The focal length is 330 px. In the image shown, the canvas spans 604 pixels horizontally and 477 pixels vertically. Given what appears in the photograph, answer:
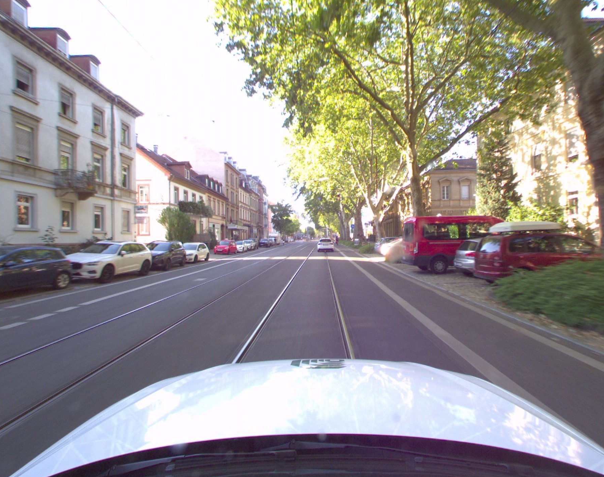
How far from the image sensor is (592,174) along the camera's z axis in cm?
678

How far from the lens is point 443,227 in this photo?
1557 centimetres

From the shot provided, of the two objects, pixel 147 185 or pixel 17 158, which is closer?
pixel 17 158

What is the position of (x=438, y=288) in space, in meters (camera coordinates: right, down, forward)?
(4.42, 1.58, 10.48)

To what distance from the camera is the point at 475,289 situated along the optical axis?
9648mm

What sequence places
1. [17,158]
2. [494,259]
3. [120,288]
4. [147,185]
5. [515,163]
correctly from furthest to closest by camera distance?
[147,185]
[515,163]
[17,158]
[120,288]
[494,259]

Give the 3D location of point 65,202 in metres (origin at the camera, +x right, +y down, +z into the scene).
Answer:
(-14.50, -2.17, 20.70)

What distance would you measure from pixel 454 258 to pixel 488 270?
3446 mm

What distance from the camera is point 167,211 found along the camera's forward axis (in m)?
34.1

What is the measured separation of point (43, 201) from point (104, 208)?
5.41 m

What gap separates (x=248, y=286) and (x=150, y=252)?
873 cm

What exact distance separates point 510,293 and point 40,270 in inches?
528

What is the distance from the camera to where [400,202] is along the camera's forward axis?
64.9 meters

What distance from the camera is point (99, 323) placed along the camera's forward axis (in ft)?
21.1

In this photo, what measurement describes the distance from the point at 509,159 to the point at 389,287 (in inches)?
759

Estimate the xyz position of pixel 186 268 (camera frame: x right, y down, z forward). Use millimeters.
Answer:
(-6766, 1739, 19707)

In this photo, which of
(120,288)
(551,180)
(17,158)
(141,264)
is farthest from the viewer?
(551,180)

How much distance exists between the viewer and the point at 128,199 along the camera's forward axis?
1060 inches

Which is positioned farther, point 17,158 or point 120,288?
point 17,158

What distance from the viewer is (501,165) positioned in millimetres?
23235

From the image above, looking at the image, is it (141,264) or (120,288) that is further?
(141,264)

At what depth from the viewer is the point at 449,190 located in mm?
45373

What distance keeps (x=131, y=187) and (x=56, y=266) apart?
1789 centimetres
